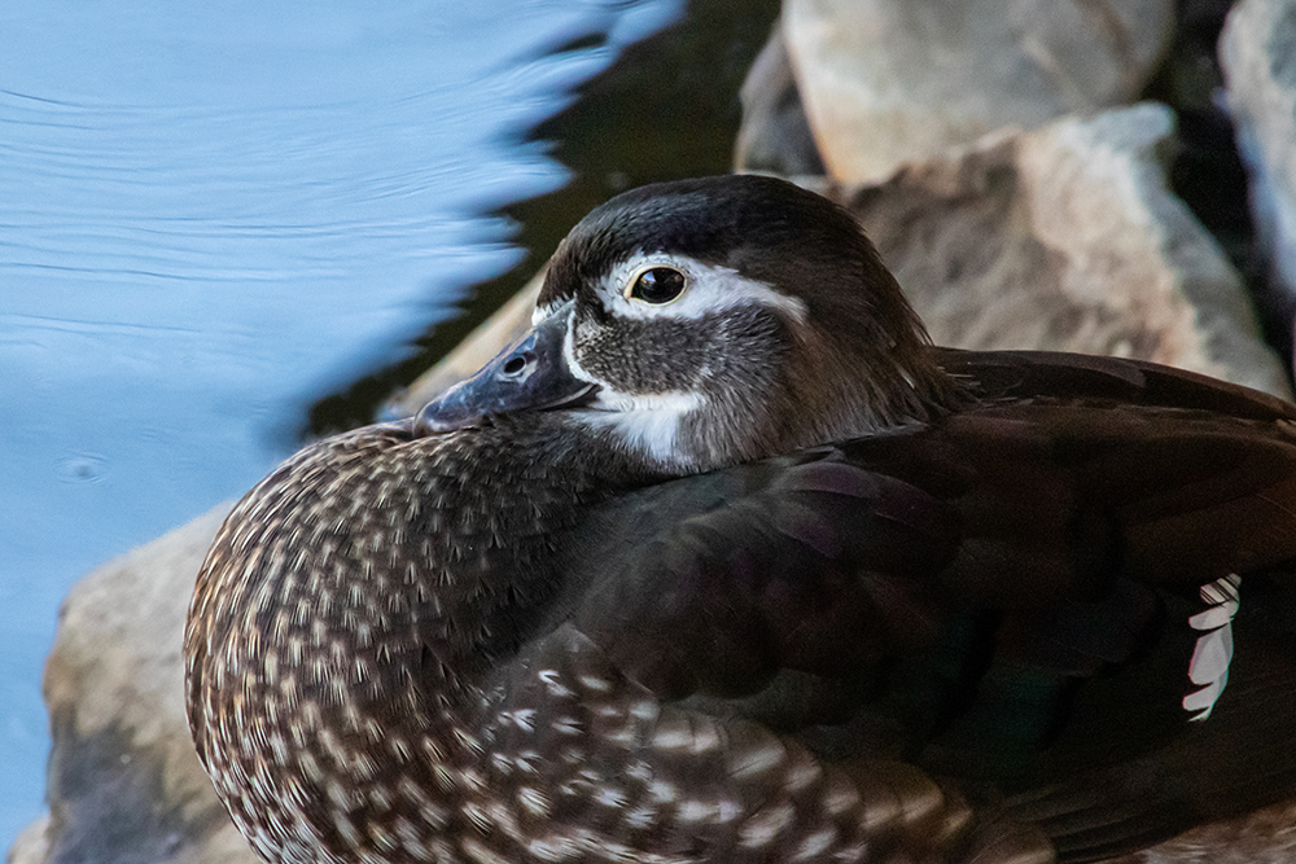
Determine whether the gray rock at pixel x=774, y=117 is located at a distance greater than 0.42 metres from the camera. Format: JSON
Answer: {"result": true}
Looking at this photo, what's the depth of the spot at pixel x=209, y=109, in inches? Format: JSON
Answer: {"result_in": 23.9}
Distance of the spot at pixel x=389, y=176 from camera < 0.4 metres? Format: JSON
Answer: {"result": false}
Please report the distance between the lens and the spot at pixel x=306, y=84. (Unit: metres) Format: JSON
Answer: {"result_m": 0.624}
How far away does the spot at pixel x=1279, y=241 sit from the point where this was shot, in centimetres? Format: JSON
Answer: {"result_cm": 51.8}
